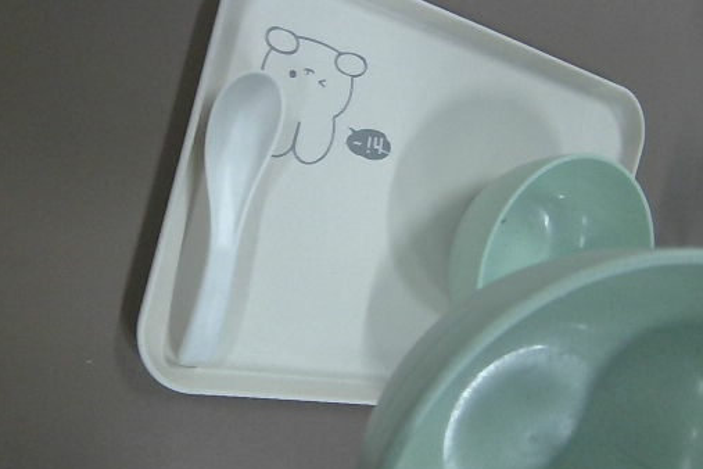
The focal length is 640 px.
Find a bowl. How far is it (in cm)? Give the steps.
Position in the image: (552, 208)
Endpoints: (453, 241), (642, 191)
Apparent size = sqrt((642 - 453)^2 + (241 - 191)^2) = 196 px
True size: about 11.4 cm
Depth = focal length * true size / apparent size = 640 * 11.4 / 196 = 37.2 cm
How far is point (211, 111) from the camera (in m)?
0.295
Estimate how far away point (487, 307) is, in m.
0.163
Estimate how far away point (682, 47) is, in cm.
45.8
